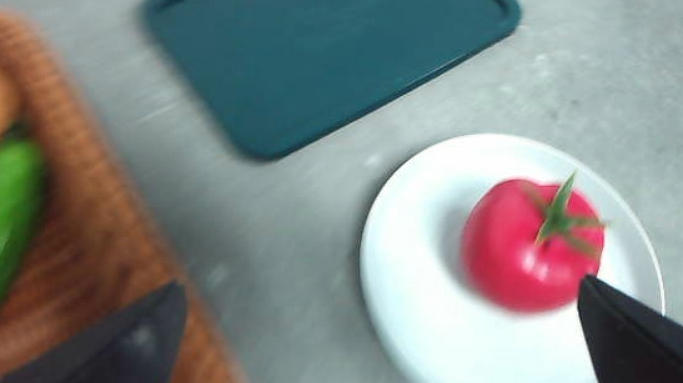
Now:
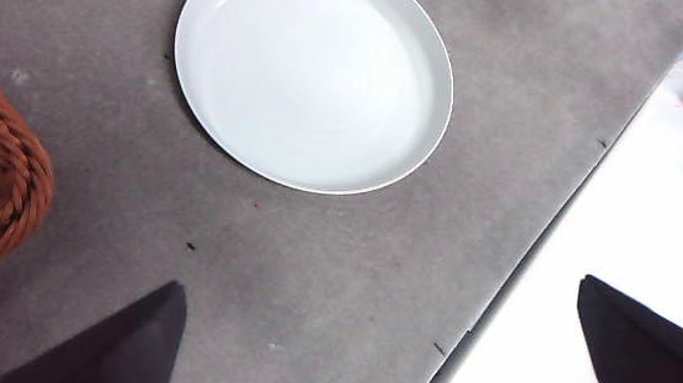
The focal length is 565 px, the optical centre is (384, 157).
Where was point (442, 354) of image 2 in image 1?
out of view
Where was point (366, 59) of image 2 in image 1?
hidden
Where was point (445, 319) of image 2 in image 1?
out of view
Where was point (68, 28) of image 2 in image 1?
[266, 223]
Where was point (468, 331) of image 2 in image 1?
out of view
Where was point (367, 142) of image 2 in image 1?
[560, 359]
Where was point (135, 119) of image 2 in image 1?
[319, 322]
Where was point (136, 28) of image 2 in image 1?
[327, 222]
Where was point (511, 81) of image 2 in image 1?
out of view
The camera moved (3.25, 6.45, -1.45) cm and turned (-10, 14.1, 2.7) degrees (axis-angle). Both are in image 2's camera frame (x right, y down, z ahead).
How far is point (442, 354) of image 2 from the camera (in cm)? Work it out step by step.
In image 1: out of view, so can't triangulate
Depth ≈ 34.8 cm
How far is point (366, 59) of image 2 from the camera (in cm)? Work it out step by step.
In image 1: hidden, so can't triangulate
Depth ≈ 40.6 cm
